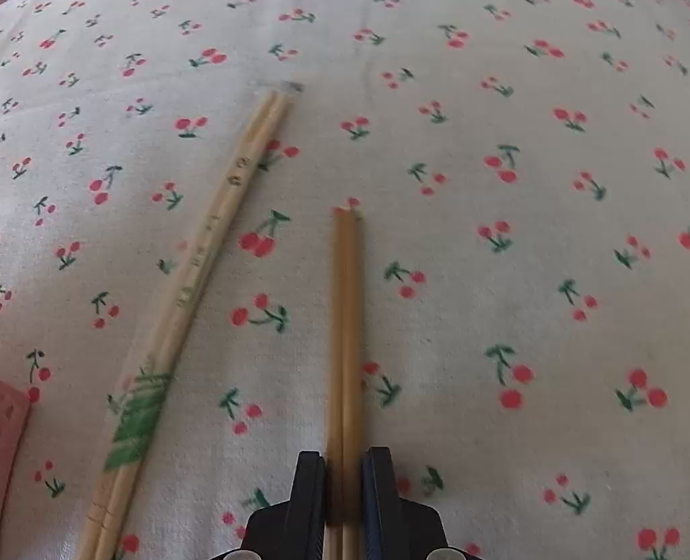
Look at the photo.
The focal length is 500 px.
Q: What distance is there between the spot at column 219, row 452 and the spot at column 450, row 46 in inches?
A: about 7.4 inches
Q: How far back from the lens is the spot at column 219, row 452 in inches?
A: about 5.1 inches
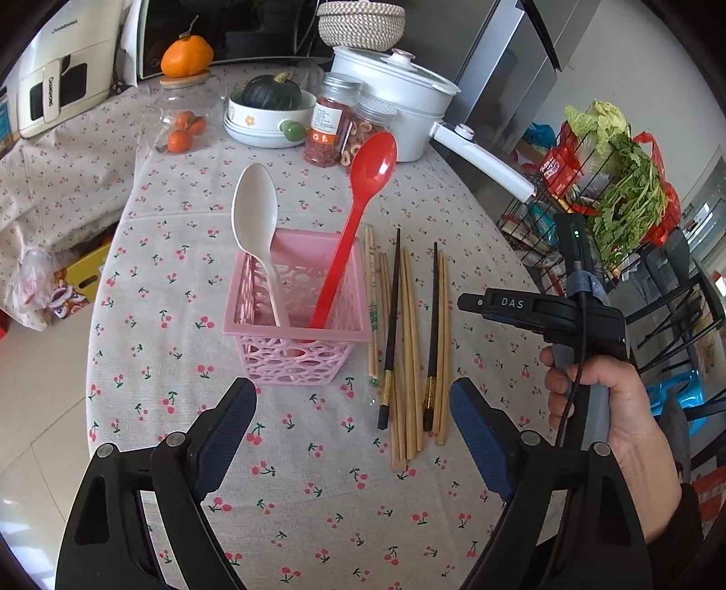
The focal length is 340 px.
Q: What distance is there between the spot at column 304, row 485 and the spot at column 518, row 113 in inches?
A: about 50.0 inches
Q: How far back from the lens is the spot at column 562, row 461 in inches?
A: about 2.0 inches
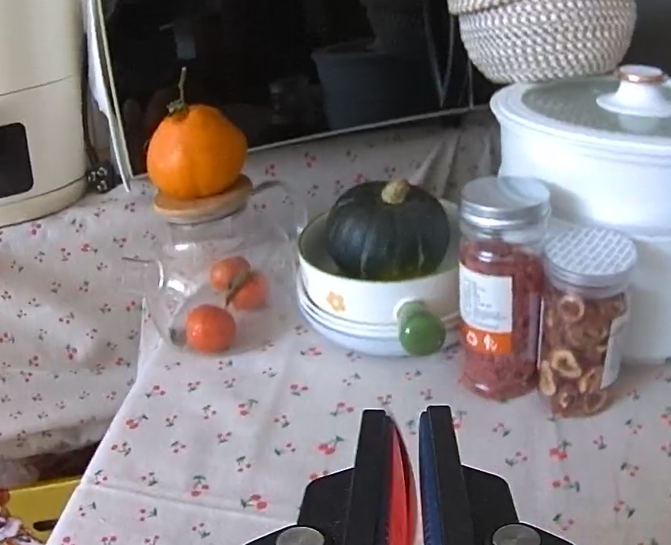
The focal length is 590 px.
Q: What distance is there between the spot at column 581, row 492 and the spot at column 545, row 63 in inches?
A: about 13.4 inches
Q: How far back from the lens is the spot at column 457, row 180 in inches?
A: about 27.6 inches
